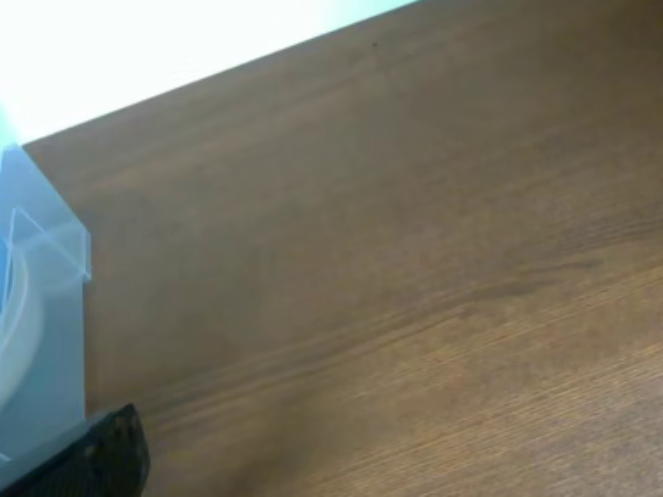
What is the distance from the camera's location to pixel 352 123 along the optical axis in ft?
1.796

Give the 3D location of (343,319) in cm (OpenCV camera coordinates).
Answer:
(1.0, 5.1, 41.3)

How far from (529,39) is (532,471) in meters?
0.421

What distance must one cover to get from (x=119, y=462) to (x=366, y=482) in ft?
0.886

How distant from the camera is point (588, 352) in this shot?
339mm

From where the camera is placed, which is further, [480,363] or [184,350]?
[184,350]

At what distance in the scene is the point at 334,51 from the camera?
0.634 m

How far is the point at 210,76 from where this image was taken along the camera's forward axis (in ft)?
2.217

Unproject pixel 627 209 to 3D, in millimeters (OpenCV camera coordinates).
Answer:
(218, -29, 392)

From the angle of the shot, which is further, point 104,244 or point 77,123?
point 77,123

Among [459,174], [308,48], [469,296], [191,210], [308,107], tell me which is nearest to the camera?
[469,296]

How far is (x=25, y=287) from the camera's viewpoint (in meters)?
0.427

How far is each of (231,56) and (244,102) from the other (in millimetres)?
79

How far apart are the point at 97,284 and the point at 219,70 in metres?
0.293

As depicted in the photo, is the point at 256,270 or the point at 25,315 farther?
the point at 256,270

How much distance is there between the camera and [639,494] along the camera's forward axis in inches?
11.22

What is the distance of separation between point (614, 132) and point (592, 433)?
25.5cm

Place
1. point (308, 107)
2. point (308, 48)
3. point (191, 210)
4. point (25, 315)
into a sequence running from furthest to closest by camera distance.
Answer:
point (308, 48) > point (308, 107) > point (191, 210) > point (25, 315)

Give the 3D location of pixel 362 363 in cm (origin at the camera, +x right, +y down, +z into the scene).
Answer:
(2.3, 7.7, 38.7)

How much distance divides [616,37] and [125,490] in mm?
568

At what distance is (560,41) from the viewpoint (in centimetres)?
53.1

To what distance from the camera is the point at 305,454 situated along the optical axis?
1.190ft

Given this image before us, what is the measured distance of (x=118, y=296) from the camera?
499 mm
